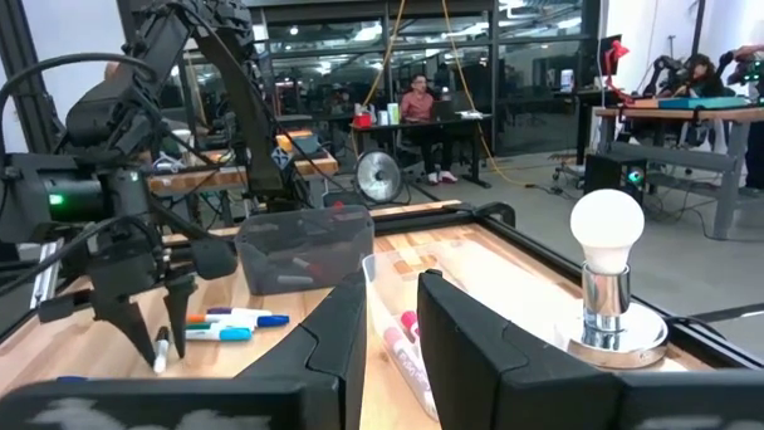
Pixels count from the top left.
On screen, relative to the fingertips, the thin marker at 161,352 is lower.
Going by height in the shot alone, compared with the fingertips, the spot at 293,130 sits higher.
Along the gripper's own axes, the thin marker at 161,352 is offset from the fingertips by 0.226m to the left, 0.230m down and 0.266m forward.
